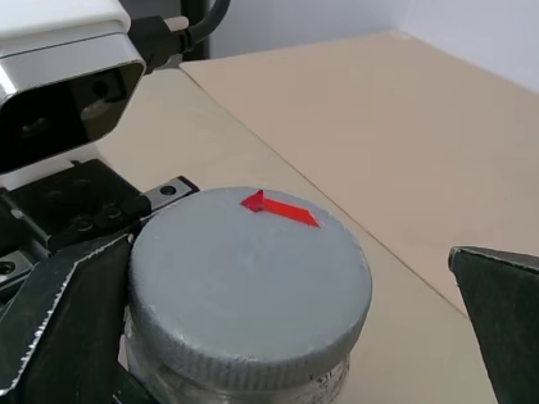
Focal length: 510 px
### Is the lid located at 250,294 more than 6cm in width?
No

